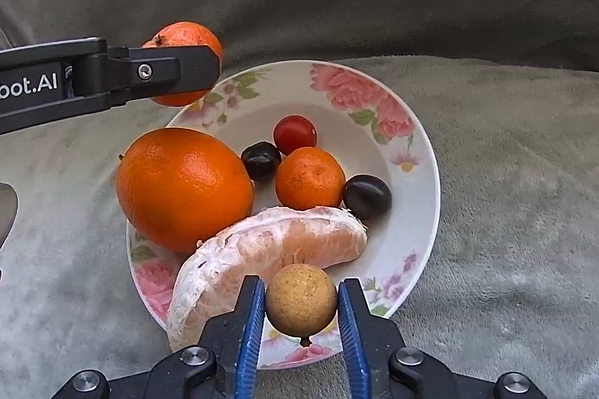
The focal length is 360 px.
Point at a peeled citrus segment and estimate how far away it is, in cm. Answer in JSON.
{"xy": [270, 241], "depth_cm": 14.8}
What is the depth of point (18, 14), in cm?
23.7
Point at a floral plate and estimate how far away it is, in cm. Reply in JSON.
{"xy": [360, 120], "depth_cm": 19.9}
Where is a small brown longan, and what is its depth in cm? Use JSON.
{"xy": [302, 293], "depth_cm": 11.1}
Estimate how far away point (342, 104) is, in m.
0.205
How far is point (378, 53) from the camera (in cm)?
24.6
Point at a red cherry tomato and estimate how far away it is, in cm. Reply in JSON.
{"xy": [293, 133], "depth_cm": 20.4}
